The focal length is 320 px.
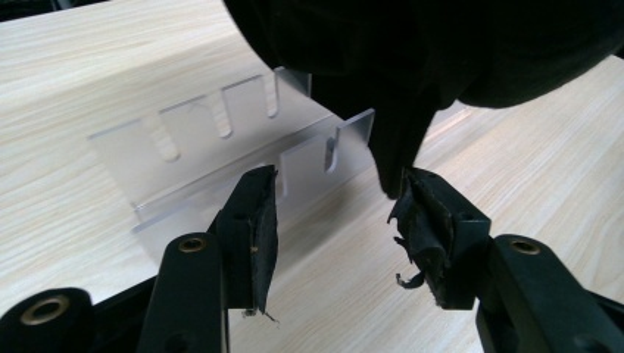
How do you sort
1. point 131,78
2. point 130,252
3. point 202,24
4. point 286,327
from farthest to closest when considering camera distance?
point 202,24 → point 131,78 → point 130,252 → point 286,327

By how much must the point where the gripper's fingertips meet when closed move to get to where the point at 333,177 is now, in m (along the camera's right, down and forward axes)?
(0.005, -0.007, 0.111)

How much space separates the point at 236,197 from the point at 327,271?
132mm

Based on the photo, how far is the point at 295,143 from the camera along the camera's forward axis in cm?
26.3

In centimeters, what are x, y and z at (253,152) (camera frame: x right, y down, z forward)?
(-4.5, -1.9, 25.0)

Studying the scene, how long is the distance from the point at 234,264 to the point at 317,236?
0.143 metres

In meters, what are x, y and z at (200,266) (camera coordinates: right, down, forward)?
(-0.022, 0.018, 0.064)

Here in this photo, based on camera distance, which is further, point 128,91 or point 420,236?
point 128,91

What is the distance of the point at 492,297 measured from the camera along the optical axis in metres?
0.072

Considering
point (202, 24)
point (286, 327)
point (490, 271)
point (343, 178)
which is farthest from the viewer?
point (202, 24)

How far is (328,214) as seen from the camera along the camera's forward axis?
22.8cm

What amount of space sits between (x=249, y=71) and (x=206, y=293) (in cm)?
30.1

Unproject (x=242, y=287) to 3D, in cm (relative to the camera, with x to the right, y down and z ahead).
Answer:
(-1.7, 2.7, 7.8)

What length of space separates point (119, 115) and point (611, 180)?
1.387 ft

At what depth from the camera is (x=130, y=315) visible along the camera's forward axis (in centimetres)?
6.5

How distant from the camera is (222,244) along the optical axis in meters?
0.075

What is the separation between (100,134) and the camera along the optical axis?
0.532 feet

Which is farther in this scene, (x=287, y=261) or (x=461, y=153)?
(x=461, y=153)

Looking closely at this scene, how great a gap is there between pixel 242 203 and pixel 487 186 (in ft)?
0.768

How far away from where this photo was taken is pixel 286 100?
23.5cm

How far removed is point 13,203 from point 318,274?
0.210 metres

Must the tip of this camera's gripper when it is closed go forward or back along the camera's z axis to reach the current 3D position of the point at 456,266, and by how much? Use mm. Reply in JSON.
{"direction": "back", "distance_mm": 36}

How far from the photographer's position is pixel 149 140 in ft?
0.597

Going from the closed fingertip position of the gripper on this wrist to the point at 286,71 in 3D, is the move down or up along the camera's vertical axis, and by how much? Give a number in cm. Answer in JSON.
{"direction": "up", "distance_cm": 7.9}

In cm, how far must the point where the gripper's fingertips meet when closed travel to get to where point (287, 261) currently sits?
10.5

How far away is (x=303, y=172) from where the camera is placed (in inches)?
7.60

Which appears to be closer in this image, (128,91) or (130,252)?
(130,252)
